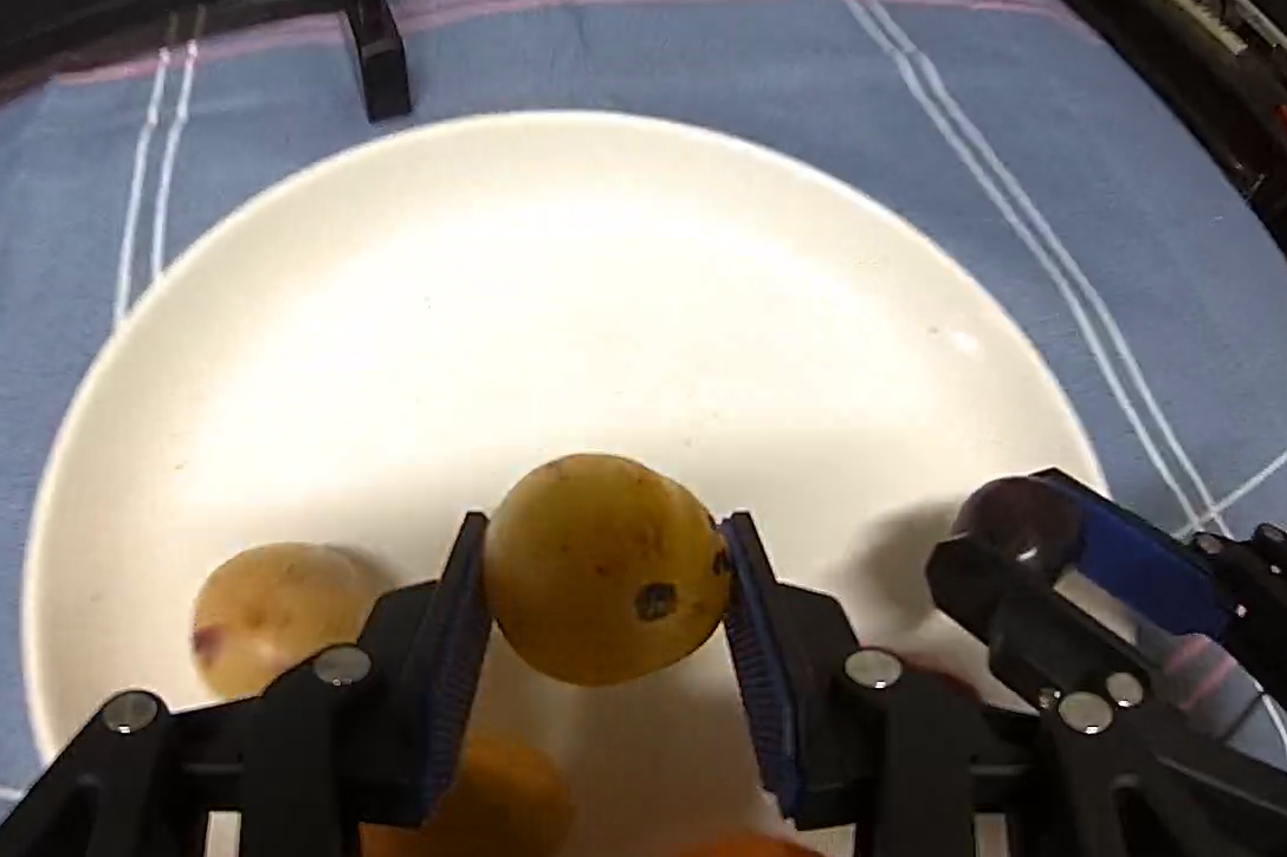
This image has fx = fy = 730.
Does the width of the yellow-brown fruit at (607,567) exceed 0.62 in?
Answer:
yes
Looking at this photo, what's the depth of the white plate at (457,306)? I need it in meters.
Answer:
The camera is 0.191 m from the white plate at (457,306).
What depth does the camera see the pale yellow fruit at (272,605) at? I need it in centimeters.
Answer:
I'd say 11.7 cm.
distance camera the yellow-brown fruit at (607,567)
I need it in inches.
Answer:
Roughly 3.8 in from the viewpoint.
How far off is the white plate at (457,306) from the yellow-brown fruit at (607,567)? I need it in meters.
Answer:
About 0.110 m apart.
